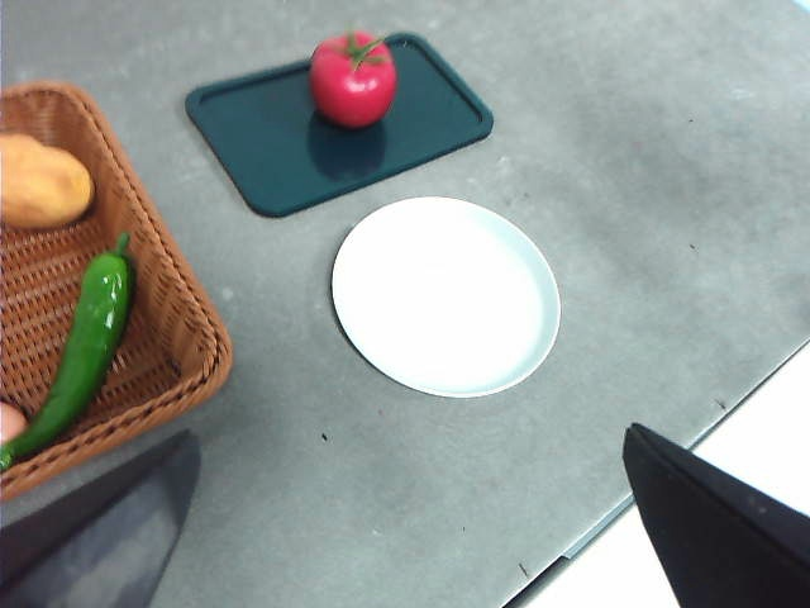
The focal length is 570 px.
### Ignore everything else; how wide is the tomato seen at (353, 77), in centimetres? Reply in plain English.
The estimated width of the tomato seen at (353, 77) is 7.8 cm.

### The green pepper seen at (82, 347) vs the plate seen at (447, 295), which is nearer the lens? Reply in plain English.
Looking at the green pepper seen at (82, 347) and the plate seen at (447, 295), what sits nearer the lens is the green pepper.

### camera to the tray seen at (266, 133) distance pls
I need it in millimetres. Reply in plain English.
In this image, the depth of the tray seen at (266, 133) is roughly 527 mm.

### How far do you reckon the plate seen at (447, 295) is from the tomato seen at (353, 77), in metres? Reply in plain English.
Straight-line distance, the plate seen at (447, 295) to the tomato seen at (353, 77): 0.206 m.

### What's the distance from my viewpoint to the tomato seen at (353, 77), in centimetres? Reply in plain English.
The camera is separated from the tomato seen at (353, 77) by 49.8 cm.

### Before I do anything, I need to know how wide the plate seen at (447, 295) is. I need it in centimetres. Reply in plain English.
The plate seen at (447, 295) is approximately 18.9 cm in width.

